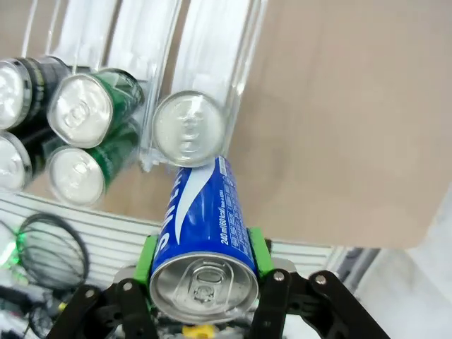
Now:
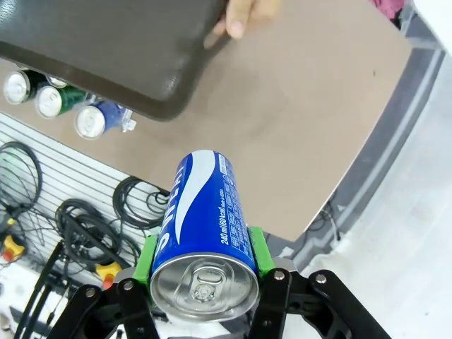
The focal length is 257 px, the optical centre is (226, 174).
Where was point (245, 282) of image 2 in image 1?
moved
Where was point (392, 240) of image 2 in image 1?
out of view
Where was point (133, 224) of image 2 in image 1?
hidden
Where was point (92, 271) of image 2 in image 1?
[175, 333]
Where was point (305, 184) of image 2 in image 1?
[427, 183]
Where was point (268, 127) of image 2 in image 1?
[392, 125]
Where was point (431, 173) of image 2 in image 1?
out of view
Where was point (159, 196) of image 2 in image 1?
hidden
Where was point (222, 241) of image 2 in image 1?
on the gripper
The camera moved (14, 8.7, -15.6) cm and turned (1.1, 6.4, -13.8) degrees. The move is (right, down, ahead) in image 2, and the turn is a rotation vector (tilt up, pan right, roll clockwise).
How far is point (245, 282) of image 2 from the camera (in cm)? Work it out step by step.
Same point in image 1: it moved, so can't triangulate
Depth ≈ 10.5 cm
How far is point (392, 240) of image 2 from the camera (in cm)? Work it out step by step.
Same point in image 1: out of view, so can't triangulate
Depth ≈ 135.2 cm
